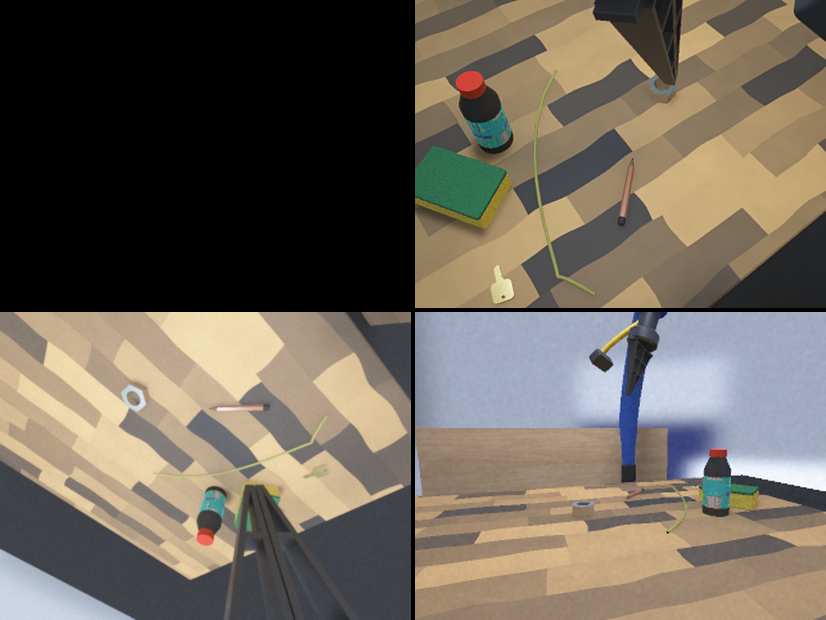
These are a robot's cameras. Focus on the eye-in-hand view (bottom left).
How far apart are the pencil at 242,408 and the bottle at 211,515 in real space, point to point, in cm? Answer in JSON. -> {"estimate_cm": 19.1}
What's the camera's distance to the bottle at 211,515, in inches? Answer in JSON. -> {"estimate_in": 13.8}
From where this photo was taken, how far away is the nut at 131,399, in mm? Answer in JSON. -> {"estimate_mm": 338}
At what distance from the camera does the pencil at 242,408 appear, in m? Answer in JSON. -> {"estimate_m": 0.308}
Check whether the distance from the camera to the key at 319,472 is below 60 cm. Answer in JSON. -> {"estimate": true}
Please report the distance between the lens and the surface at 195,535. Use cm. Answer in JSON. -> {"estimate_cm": 52.6}
